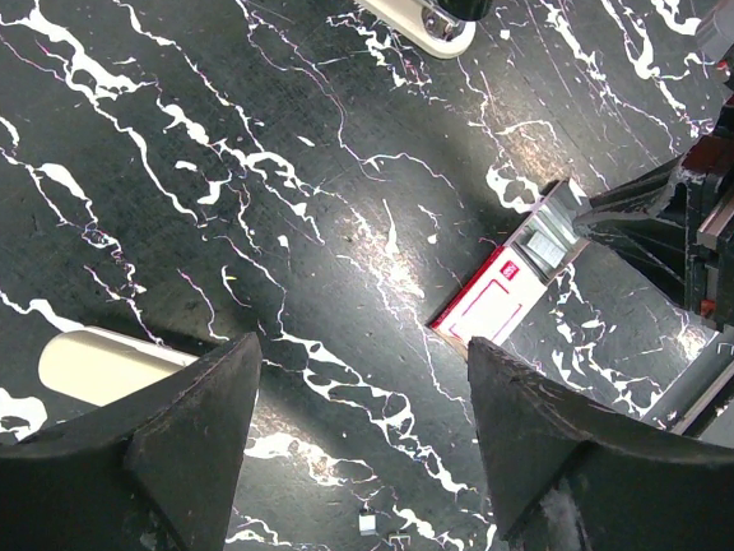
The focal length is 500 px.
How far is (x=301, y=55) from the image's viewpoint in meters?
0.289

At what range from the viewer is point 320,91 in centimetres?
29.2

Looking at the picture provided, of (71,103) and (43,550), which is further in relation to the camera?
(71,103)

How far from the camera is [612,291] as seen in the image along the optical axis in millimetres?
335

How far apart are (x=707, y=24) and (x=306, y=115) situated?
19.8 cm

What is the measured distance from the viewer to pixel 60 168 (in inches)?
10.52

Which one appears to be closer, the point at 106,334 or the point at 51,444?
the point at 51,444

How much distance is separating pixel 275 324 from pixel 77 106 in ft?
0.526

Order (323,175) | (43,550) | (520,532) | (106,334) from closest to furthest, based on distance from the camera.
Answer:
1. (43,550)
2. (520,532)
3. (106,334)
4. (323,175)

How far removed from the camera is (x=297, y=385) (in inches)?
11.67

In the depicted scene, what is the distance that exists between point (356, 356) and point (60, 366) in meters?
0.156

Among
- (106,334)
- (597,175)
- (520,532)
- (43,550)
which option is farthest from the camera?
(597,175)

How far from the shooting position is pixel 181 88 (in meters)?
0.277

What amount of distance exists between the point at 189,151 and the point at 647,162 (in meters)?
0.296

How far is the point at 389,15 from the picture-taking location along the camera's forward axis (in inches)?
11.50

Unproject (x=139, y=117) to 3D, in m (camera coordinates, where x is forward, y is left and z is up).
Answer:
(0.274, 0.125, 0.087)

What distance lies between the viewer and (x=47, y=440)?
0.070m

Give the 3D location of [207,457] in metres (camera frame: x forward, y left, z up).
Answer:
(0.103, 0.033, -0.038)

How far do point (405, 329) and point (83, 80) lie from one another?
22.8 centimetres

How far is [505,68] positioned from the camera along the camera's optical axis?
0.313 metres

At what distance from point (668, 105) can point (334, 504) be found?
34.4 centimetres

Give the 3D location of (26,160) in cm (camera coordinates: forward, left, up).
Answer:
(26.4, 18.2, 6.2)

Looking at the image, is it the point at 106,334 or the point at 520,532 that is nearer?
the point at 520,532
